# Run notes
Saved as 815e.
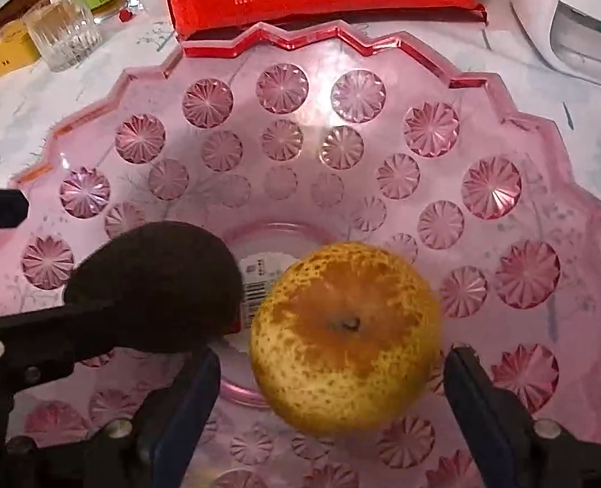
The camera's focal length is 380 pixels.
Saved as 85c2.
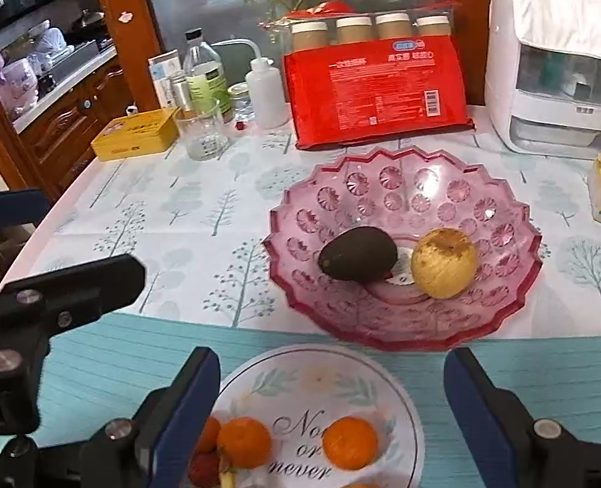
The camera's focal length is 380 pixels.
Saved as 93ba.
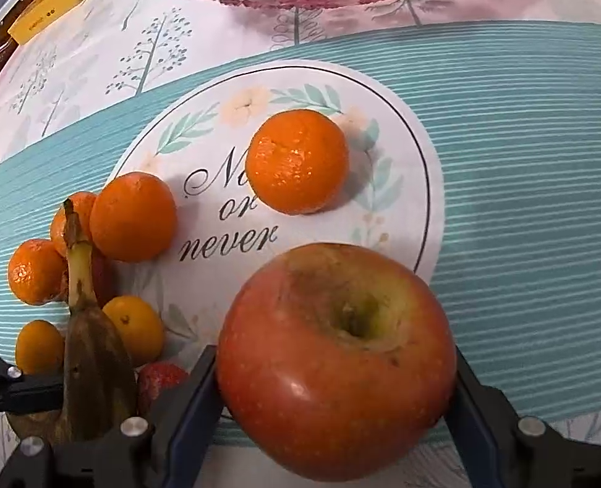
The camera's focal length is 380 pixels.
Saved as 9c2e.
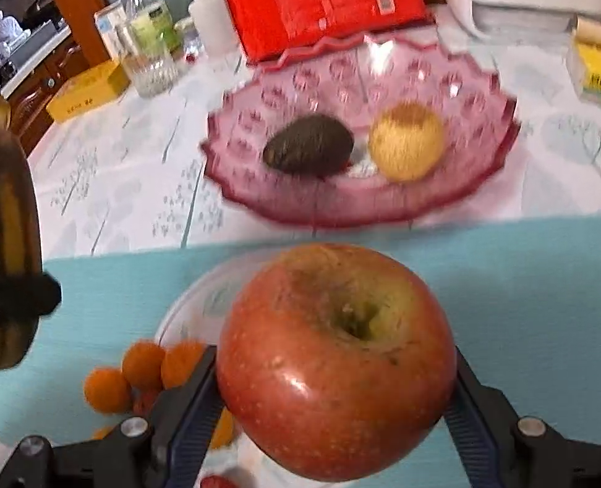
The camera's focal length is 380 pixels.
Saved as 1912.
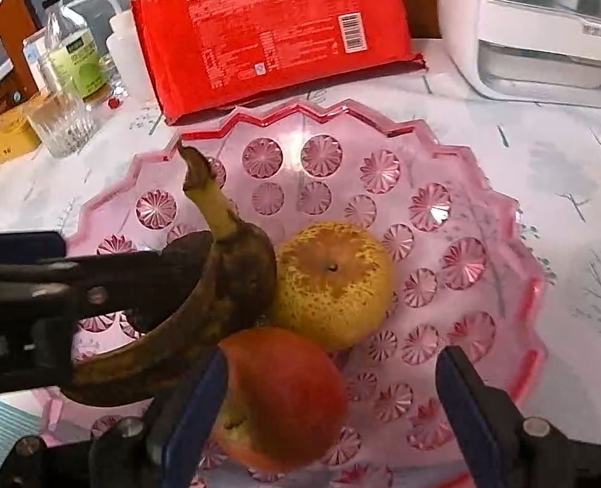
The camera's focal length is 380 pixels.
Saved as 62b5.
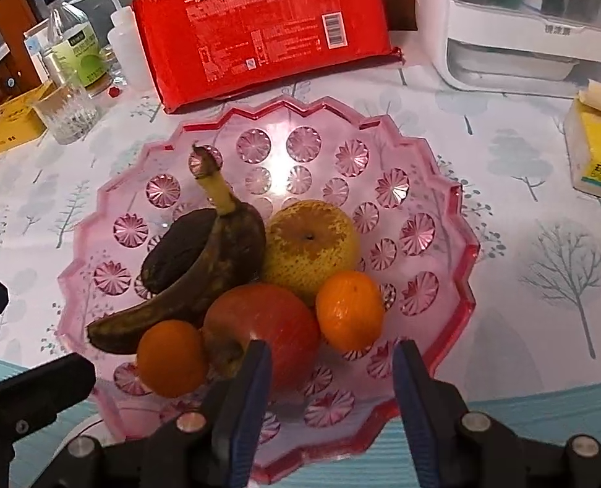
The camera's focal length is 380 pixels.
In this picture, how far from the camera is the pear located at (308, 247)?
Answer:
8.8 inches
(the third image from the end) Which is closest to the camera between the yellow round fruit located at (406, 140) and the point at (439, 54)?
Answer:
the yellow round fruit located at (406, 140)
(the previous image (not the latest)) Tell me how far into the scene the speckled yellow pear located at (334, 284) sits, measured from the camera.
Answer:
6.8 inches
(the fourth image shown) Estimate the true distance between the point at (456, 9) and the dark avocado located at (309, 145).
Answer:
15.2 inches
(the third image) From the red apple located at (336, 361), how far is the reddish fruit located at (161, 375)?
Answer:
3.6 inches
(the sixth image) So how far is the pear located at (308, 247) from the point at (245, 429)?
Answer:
5.8 inches
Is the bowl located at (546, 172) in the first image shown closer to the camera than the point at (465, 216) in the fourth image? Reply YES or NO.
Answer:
YES
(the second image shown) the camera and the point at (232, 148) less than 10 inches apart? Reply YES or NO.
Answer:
NO
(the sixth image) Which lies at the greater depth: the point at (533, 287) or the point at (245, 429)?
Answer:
the point at (533, 287)
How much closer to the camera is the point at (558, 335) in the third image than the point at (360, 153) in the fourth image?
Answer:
9.5 inches
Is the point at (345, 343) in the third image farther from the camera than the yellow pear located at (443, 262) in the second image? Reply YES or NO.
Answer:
NO
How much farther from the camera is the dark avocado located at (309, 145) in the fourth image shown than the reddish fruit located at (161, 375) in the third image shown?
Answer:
7.2 inches
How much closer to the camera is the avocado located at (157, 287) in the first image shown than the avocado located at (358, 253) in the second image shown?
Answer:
9.1 inches
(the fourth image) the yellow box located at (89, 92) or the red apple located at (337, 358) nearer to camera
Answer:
the red apple
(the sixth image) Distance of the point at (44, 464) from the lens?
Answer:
8.8 inches
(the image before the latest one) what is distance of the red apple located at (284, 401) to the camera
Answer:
5.2 inches
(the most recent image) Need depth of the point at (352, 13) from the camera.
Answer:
14.6 inches
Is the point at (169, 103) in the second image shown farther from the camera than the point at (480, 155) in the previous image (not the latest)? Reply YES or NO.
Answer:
YES
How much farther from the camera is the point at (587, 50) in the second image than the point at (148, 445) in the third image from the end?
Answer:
10.6 inches
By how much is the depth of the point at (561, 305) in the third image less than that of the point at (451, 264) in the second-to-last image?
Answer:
2.7 inches
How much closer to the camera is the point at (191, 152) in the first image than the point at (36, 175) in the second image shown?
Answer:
39.0 inches
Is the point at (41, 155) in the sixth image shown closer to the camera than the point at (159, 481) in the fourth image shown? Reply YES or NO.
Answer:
NO
